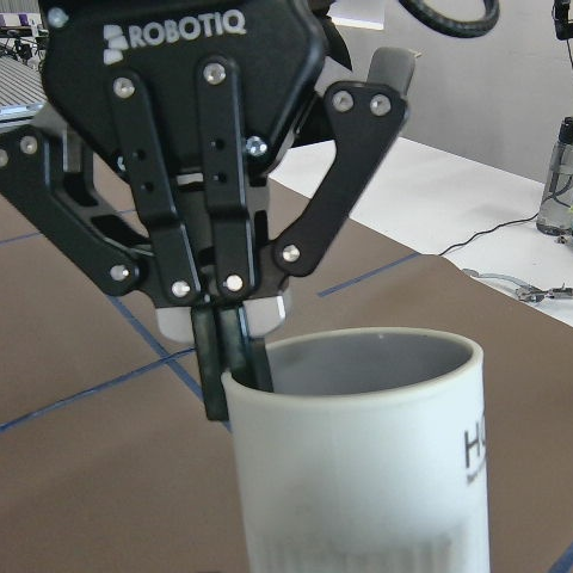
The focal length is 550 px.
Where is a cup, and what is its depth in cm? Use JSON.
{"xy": [361, 456], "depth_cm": 15.5}
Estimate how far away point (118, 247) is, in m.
0.186
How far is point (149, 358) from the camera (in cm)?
59.0
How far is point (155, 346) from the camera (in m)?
0.608
